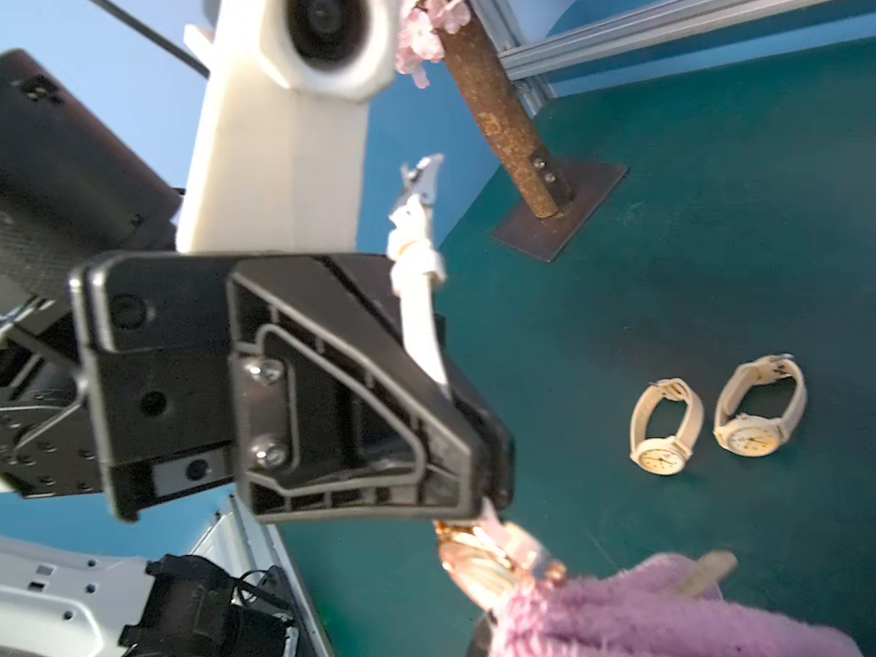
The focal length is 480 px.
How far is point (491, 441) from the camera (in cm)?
9.6
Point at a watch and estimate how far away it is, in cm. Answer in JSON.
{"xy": [660, 454], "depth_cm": 33.1}
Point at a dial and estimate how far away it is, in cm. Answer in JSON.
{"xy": [751, 440], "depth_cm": 31.1}
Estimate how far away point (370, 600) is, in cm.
44.9
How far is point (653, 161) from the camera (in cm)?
56.6
